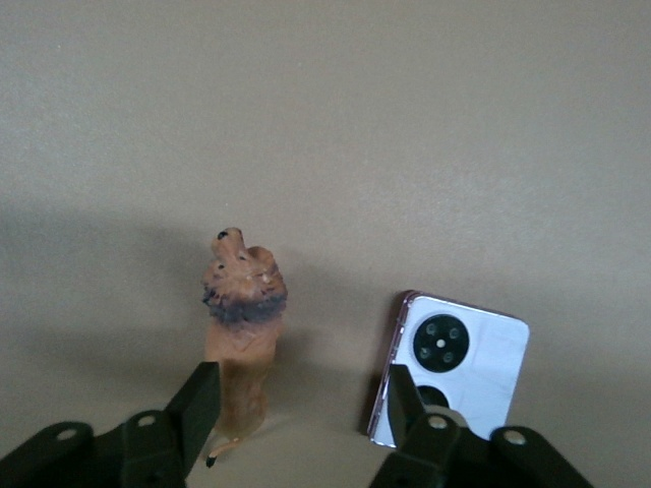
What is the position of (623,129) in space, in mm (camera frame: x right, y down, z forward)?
(172, -69, 228)

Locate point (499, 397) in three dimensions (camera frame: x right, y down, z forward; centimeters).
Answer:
(9.3, 8.1, 21.3)

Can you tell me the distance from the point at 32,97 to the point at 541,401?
0.317m

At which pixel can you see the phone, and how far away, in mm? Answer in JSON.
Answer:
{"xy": [455, 369], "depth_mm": 208}

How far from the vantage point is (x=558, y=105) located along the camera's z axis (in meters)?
0.222

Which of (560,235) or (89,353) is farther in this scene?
(560,235)

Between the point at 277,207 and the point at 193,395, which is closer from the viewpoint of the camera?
the point at 193,395

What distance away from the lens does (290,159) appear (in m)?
0.205

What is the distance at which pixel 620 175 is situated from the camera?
229 millimetres

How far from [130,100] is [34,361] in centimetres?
13.9

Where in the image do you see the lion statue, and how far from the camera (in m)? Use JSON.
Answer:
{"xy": [241, 337], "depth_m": 0.153}

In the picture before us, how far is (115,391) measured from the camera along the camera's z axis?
7.91 inches

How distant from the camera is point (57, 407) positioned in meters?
0.198

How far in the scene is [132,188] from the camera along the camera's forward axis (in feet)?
0.644

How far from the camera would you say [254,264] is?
145 mm

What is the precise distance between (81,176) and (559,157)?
256 millimetres

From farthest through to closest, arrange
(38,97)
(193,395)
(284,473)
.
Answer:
(284,473), (38,97), (193,395)

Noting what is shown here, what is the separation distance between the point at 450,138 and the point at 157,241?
164mm

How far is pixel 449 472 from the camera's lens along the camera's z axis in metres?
0.094
